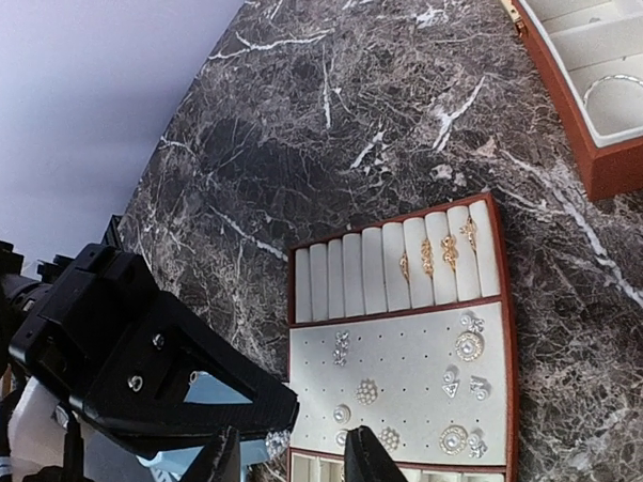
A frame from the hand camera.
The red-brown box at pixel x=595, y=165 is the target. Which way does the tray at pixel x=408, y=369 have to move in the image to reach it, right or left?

Right

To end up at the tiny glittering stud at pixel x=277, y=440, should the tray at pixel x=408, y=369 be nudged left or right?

Left

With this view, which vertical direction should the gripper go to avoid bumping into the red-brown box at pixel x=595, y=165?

Down

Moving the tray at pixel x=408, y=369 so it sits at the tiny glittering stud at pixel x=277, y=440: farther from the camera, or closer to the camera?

Closer

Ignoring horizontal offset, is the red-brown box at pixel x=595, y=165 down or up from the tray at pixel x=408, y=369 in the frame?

Up

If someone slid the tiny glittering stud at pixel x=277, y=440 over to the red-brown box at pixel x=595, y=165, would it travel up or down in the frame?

Up

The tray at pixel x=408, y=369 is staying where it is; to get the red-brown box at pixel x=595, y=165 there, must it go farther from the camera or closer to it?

Farther

